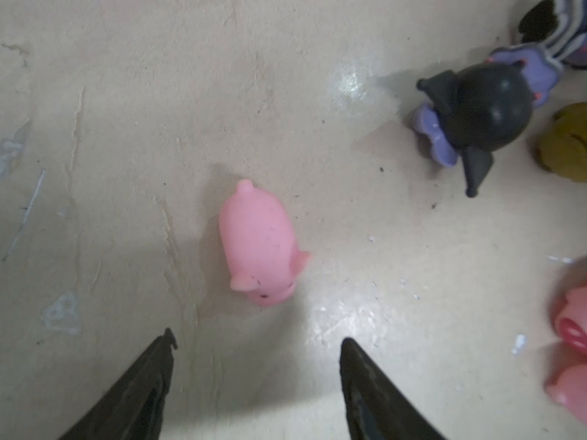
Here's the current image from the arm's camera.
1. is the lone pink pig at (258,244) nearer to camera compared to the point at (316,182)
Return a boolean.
true
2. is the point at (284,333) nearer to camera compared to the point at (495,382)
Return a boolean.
true
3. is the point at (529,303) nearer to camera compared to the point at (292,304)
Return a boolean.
false
